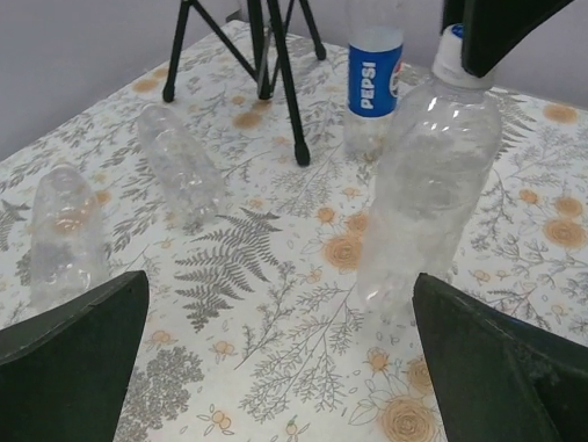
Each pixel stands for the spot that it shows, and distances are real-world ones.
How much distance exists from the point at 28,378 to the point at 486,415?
0.092 meters

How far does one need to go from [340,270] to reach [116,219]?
25.9 cm

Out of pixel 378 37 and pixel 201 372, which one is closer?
pixel 201 372

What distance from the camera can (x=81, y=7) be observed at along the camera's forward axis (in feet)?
2.092

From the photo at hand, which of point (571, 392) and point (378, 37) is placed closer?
point (571, 392)

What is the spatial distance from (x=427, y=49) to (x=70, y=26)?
53.1cm

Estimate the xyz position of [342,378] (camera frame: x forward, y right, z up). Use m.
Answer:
(0.368, 0.039, -0.128)

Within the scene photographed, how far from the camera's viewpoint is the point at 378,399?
1.162 ft

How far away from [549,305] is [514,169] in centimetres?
18.4

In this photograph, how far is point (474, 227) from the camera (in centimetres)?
47.0

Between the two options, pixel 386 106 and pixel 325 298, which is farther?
pixel 386 106

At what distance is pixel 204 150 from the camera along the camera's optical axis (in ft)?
1.923

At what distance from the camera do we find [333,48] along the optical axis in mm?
755

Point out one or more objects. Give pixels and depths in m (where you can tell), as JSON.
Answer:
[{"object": "clear bottle", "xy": [425, 185]}, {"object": "labelled Pepsi bottle", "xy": [375, 62], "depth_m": 0.456}]

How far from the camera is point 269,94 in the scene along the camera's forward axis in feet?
2.106

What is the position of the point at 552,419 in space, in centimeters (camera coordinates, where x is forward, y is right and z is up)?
(7.4, 4.2, -3.2)

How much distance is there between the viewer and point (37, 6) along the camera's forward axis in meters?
0.588

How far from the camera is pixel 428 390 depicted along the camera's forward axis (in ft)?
1.172
